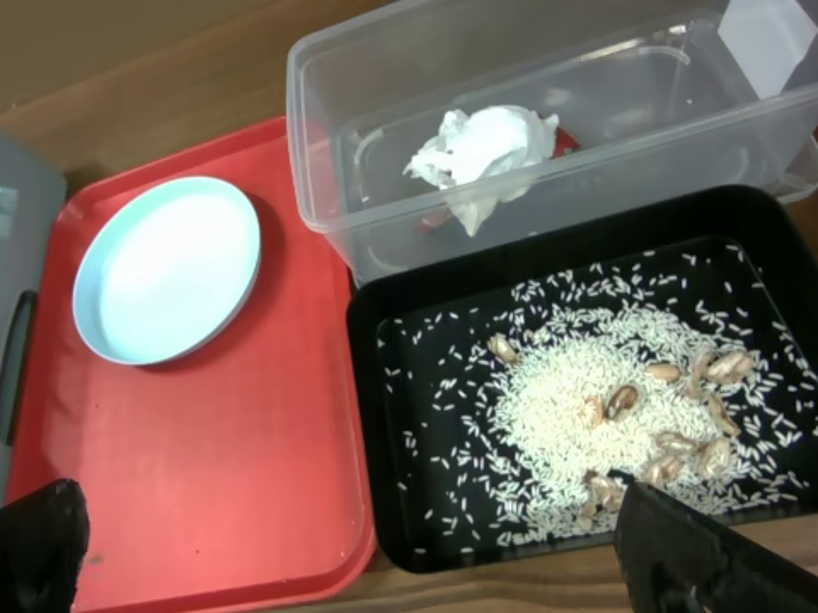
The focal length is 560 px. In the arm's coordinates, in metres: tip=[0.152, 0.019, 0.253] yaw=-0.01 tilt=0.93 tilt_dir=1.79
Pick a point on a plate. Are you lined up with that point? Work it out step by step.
Plate: pixel (167, 269)
Spot straight below the gripper: (481, 563)
Error right in the picture ≈ -0.253 m
Error up in the picture ≈ 0.239 m
Picture right, in the arm's axes = (cos(yaw), sin(yaw)) = (cos(-0.01), sin(-0.01)) = (1.000, -0.010)
Picture up, in the arm's axes = (-sin(yaw), cos(yaw)) = (0.010, 1.000)
Move = error right · picture right + error up · picture up = -0.253 · (1.000, -0.010) + 0.239 · (0.010, 1.000) = (-0.251, 0.242) m
Target = tip + move = (0.152, 0.019) + (-0.251, 0.242) = (-0.099, 0.261) m
Length of the move = √((-0.251)² + 0.242²) = 0.349 m
Lined up (within 0.02 m)? 0.349 ≥ 0.02, so no
